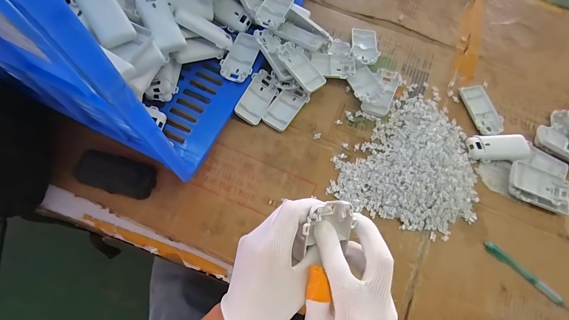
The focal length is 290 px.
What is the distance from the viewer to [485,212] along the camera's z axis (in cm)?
45.4

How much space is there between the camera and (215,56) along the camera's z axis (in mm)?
467

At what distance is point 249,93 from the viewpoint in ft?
1.568

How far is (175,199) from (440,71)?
20.34 inches

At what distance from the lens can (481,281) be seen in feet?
1.371

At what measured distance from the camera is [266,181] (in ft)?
1.489

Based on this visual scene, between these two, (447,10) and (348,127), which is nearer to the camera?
(348,127)

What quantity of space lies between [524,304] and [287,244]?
40.0cm

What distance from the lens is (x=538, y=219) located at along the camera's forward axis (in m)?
0.462

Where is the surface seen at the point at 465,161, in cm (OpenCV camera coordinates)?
(29.7, 0.3, 47.2)

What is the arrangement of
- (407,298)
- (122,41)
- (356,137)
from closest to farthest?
(122,41) → (407,298) → (356,137)

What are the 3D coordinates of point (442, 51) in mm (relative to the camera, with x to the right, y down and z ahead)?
(303, -209, 551)

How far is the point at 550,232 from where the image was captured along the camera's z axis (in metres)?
0.450

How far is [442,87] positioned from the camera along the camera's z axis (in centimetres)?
52.4

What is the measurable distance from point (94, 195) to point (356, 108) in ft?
1.425

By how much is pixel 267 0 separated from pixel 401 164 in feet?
1.167

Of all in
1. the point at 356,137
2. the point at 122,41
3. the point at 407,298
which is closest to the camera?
the point at 122,41

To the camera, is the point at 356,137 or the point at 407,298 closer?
the point at 407,298

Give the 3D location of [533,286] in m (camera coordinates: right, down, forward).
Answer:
(0.361, 0.183, 0.417)

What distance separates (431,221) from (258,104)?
1.072 feet

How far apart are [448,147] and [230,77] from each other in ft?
1.210

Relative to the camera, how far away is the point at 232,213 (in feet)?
1.433

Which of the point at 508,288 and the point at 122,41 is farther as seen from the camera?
the point at 508,288
